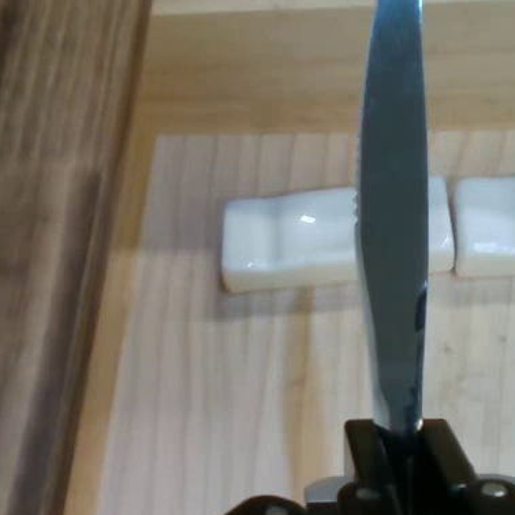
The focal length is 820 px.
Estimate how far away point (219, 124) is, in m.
0.422
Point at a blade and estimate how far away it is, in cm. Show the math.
Location: (394, 172)
Edges: (358, 214), (426, 214)
Size in pixels = 426 - 358 = 68 px
Physical size: about 1.2 cm
Depth = focal length * physical size / size in pixels = 820 * 1.2 / 68 = 14.5 cm
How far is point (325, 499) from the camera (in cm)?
14.4
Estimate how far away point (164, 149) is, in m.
0.433
